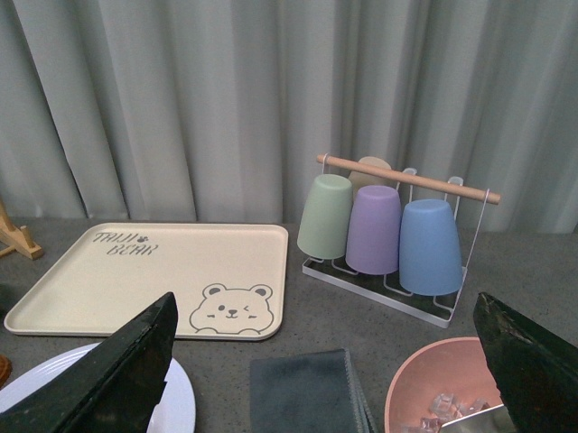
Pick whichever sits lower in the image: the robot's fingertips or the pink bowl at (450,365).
the pink bowl at (450,365)

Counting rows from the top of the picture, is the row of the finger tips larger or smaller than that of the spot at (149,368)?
smaller

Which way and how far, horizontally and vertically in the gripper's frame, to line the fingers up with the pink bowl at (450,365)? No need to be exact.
right: 0.14 meters; down: 0.22 meters

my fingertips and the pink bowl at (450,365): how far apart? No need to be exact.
0.30 meters

